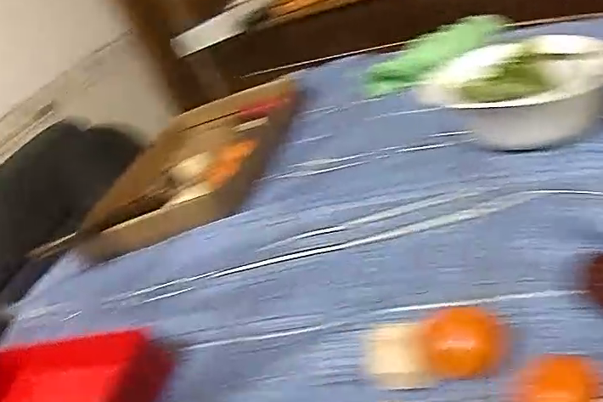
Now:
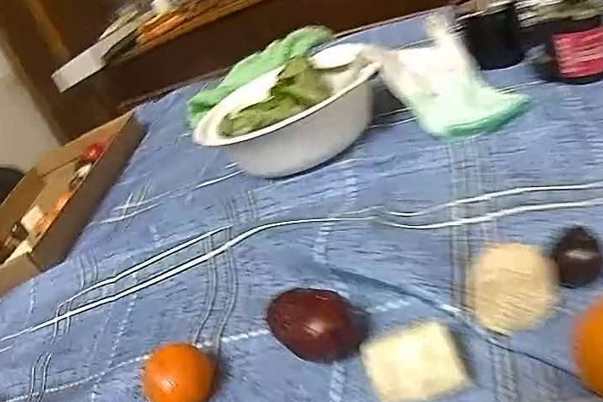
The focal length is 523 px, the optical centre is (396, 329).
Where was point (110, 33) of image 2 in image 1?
[240, 3]
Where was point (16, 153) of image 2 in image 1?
[131, 112]
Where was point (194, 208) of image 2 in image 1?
[407, 171]
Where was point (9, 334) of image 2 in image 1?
[181, 278]
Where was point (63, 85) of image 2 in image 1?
[183, 50]
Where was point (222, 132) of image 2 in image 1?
[454, 98]
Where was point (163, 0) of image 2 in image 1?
out of view
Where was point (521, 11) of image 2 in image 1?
out of view
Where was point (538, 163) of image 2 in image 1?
out of view
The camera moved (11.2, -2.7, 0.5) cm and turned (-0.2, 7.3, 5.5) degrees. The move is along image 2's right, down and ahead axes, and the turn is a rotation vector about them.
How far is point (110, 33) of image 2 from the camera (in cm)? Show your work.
Match in image 1: (240, 3)
Lens distortion: too large to triangulate
Depth ~ 91.5 cm
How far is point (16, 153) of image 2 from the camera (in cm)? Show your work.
Match in image 1: (131, 112)
Lens distortion: too large to triangulate
Depth ~ 129.4 cm
